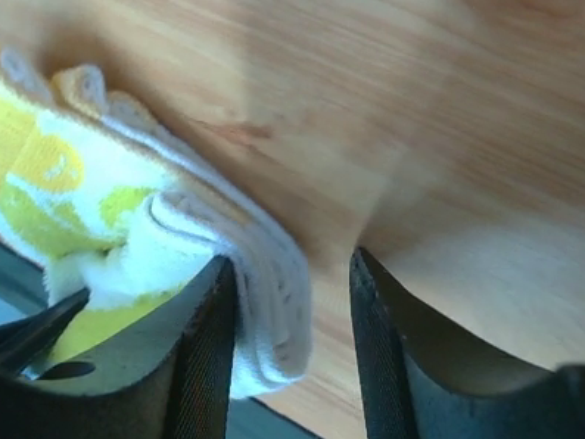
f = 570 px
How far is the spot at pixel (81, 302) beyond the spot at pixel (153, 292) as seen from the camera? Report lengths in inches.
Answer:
Close to 1.2 inches.
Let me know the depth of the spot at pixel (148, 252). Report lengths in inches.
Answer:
About 6.2 inches from the camera.
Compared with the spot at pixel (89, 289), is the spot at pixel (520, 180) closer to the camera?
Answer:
Yes.
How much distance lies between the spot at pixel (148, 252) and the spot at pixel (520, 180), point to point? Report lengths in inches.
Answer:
roughly 3.9 inches
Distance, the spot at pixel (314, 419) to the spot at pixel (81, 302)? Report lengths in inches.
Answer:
I'd say 5.1 inches.
